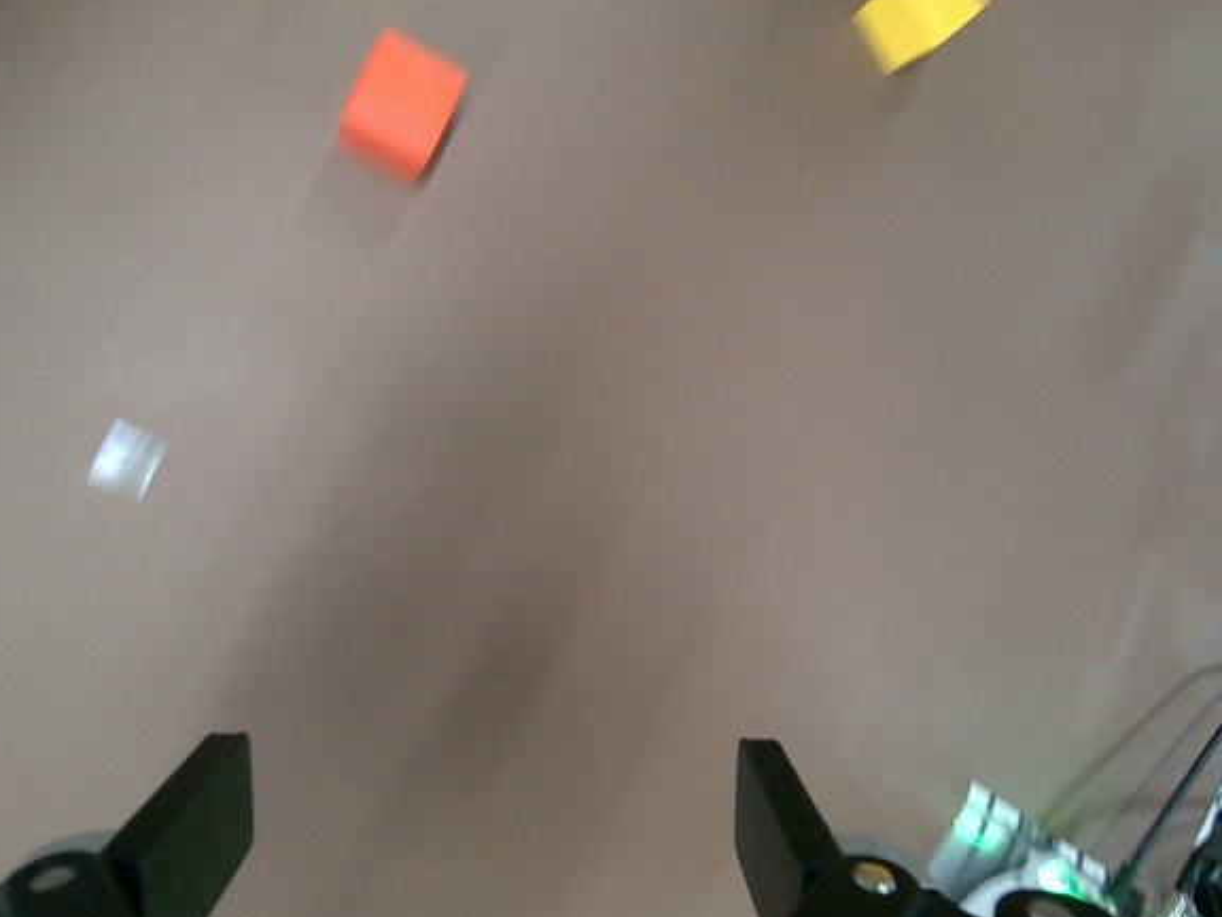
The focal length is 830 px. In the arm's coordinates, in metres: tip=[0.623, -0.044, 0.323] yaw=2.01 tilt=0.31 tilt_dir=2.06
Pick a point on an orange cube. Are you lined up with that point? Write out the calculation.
Orange cube: pixel (399, 102)
Spot straight below the gripper: (360, 513)
Offset right in the picture ≈ 0.025 m
Offset up in the picture ≈ 0.225 m
Picture right, in the arm's axes = (cos(yaw), sin(yaw)) = (cos(2.01), sin(2.01)) = (-0.425, 0.905)
Picture up, in the arm's axes = (-sin(yaw), cos(yaw)) = (-0.905, -0.425)
Move = offset right · picture right + offset up · picture up = 0.025 · (-0.425, 0.905) + 0.225 · (-0.905, -0.425) = (-0.214, -0.073) m
Goal = tip + move = (0.623, -0.044) + (-0.214, -0.073) = (0.409, -0.117) m
Length of the move = √((-0.214)² + (-0.073)²) = 0.226 m
Lined up (within 0.02 m)? 0.226 ≥ 0.02, so no
